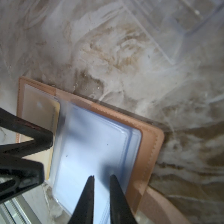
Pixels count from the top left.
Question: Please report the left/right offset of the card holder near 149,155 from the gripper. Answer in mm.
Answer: Right 32 mm

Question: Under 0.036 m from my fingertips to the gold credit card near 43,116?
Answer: Nope

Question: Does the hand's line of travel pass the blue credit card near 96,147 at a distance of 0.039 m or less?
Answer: Yep

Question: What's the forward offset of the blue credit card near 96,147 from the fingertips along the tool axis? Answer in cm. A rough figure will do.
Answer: Approximately 2 cm

